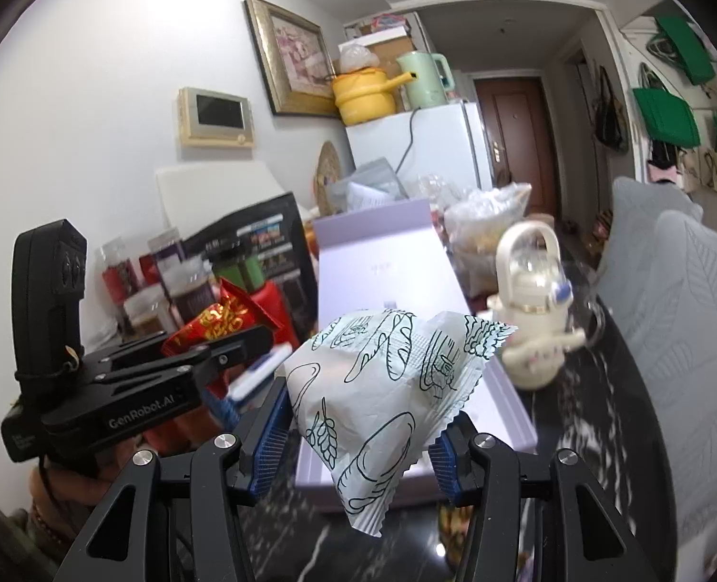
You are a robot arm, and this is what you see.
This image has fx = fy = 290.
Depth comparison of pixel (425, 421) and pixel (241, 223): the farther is pixel (241, 223).
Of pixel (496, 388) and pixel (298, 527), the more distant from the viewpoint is pixel (496, 388).
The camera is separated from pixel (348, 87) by 35 inches.
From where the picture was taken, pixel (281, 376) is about 4 inches away.
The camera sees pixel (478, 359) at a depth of 3 inches.
